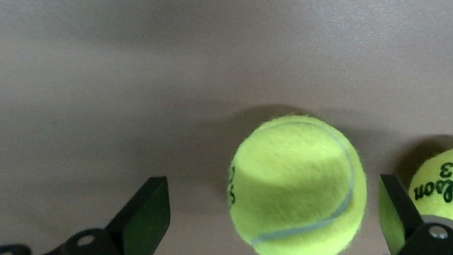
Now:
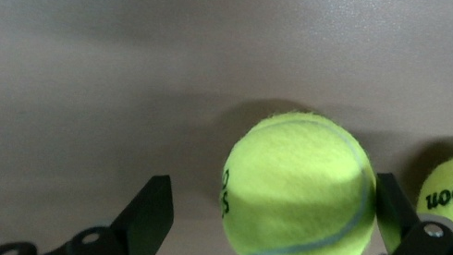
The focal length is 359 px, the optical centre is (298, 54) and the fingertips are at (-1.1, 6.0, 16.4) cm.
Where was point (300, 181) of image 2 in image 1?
[294, 173]
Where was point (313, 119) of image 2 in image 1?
[308, 121]
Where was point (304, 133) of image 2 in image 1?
[298, 132]
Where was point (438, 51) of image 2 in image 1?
[423, 57]
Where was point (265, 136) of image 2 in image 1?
[265, 136]
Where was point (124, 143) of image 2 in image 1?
[138, 144]
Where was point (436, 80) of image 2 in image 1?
[422, 84]
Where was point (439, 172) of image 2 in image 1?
[425, 166]
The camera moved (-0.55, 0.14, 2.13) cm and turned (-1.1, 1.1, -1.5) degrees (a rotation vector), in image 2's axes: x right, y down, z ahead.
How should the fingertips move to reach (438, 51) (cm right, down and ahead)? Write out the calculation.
In image 1: (423, 57)
Lens distortion: small
Without the rotation = (423, 57) rotated by (1.1, -1.1, 1.5) degrees = (415, 53)
Parallax in x = 415 - 438 = -23 px
Pixels from centre = 415 - 298 = 117 px
Depth = (focal length * move right - pixels from centre * move ahead) / parallax = (359 * (-0.55) - 117 * 2.13) / (-23) = (-197.45 - 249.21) / (-23) = -446.66 / (-23) = 19.4 cm
Right of the camera = (x - centre x) * depth / focal length = (438 - 298) * 19.4 / 359 = 7.6 cm
Down from the camera = (y - centre y) * depth / focal length = (51 - 54) * 19.4 / 359 = -0.2 cm
From the fingertips = (right, down, depth) - fingertips = (7.6, -0.2, 19.4) - (-1.1, 6.0, 16.4) = (8.7, -6.2, 3.0) cm
Between the fingers? no
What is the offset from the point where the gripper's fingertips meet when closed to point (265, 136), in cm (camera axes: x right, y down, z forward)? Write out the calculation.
In image 1: (265, 136)
Lens distortion: small
Without the rotation = (265, 136) rotated by (1.1, -1.1, 1.5) degrees = (256, 128)
Parallax in x = 256 - 265 = -9 px, too small to triangulate
Depth by eye ~ 14.5 cm
Right of the camera = (x - centre x) * depth / focal length = (265 - 298) * 14.5 / 359 = -1.3 cm
Down from the camera = (y - centre y) * depth / focal length = (136 - 54) * 14.5 / 359 = 3.3 cm
From the fingertips = (right, down, depth) - fingertips = (-1.3, 3.3, 14.5) - (-1.1, 6.0, 16.4) = (-0.2, -2.7, -1.9) cm
Between the fingers? no
